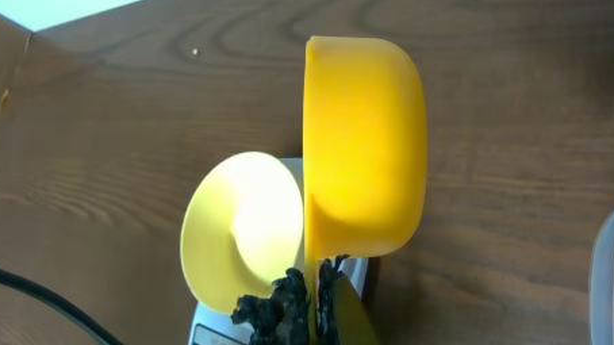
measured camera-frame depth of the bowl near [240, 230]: 0.37 meters.
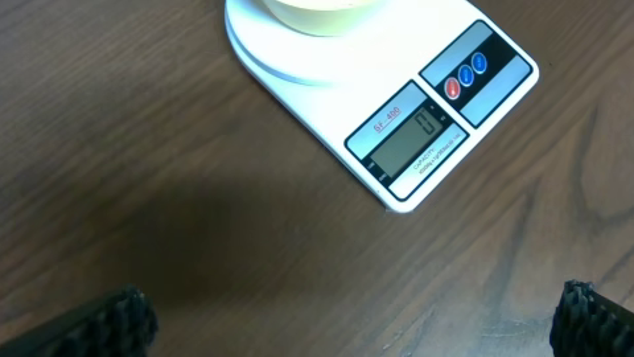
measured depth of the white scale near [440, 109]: 0.28 meters.
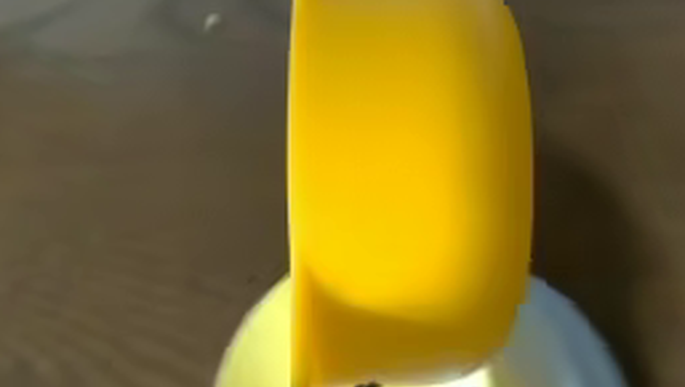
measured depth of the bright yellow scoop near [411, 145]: 0.10 meters.
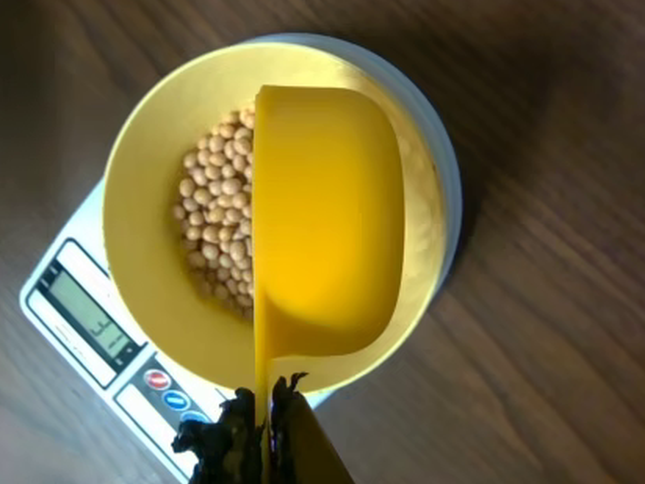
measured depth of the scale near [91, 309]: 0.25 meters.
